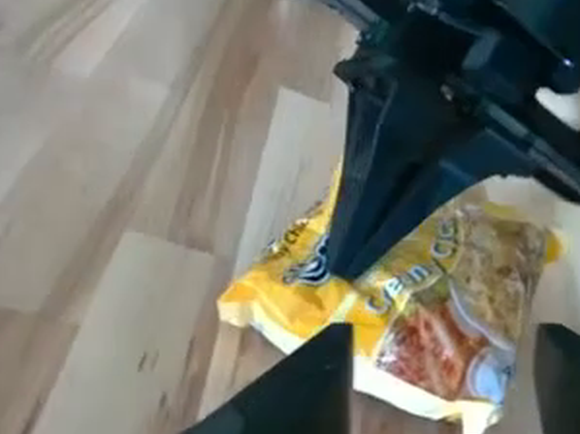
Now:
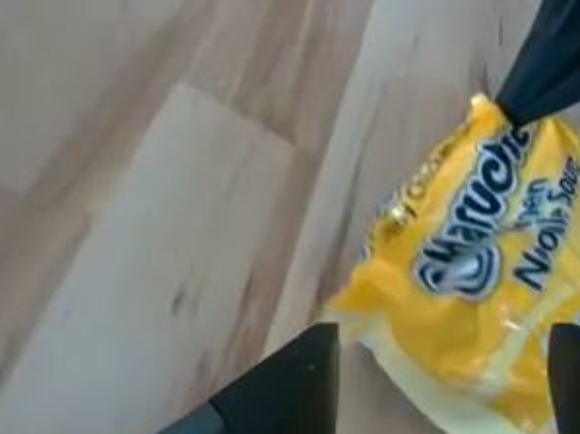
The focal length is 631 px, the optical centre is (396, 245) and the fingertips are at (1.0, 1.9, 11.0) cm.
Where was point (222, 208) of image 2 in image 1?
[166, 302]
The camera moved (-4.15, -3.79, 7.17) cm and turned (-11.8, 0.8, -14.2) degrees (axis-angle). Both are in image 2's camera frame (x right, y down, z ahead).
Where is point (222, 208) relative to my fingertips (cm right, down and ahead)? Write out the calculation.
Match in image 1: (166, 302)
Lens distortion: small
With the camera's turn undone = (166, 302) rotated by (11.8, -0.8, 14.2) degrees = (162, 112)
Disparity in y = 112 - 208 = -96 px
Pixels from centre = 112 - 245 = -133 px
Depth = (focal length · move down - pixels from centre · move ahead) / disparity = (631 · (-3.79) - (-133) · 7.17) / (-96) = (-2391.49 - (-953.61)) / (-96) = -1437.88 / (-96) = 15.0 cm
Right of the camera = (x - centre x) · depth / focal length = (222 - 396) · 15.0 / 631 = -4.1 cm
Down from the camera = (y - centre y) · depth / focal length = (208 - 245) · 15.0 / 631 = -0.9 cm
From the fingertips = (right, down, depth) - fingertips = (-4.1, -0.9, 15.0) - (1.0, 1.9, 11.0) = (-5.1, -2.8, 4.0) cm
Between the fingers? no
